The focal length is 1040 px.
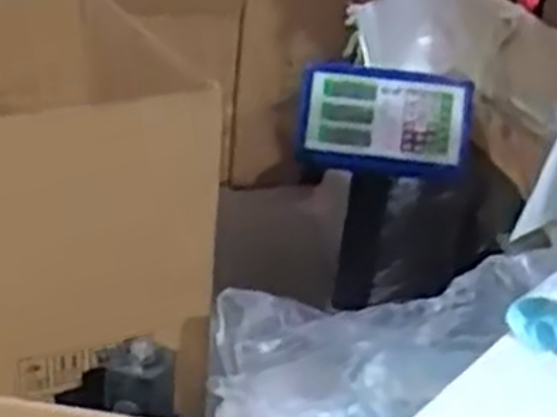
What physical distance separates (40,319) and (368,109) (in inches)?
21.94

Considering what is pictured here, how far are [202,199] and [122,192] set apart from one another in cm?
10.9

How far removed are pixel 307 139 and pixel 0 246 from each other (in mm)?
453

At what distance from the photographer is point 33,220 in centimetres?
134.8

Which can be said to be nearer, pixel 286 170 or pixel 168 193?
pixel 168 193

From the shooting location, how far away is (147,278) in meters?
1.461

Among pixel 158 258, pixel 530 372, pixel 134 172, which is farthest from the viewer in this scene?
pixel 158 258

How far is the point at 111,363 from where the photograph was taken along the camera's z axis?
3.583 ft

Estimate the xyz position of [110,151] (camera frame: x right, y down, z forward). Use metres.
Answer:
(-0.207, -0.071, 1.272)

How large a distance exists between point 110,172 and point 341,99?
380 mm

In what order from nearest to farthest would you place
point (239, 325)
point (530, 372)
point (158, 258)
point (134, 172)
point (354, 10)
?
point (530, 372)
point (239, 325)
point (134, 172)
point (158, 258)
point (354, 10)

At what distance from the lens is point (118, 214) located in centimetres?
136.3

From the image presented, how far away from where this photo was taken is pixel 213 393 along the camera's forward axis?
111.0 cm

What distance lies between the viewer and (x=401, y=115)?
4.982 feet

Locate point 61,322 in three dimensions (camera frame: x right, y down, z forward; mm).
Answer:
(-316, 166, 1490)

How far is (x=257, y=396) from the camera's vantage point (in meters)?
1.100

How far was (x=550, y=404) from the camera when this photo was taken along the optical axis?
2.003 ft

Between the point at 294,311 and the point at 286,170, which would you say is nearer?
the point at 294,311

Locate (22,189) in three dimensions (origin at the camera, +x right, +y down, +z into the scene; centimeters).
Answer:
(-32.5, -2.6, 129.8)

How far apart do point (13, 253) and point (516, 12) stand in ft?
2.412

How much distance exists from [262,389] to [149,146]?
0.349m

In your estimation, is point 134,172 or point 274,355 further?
point 134,172

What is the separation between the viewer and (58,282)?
56.46 inches
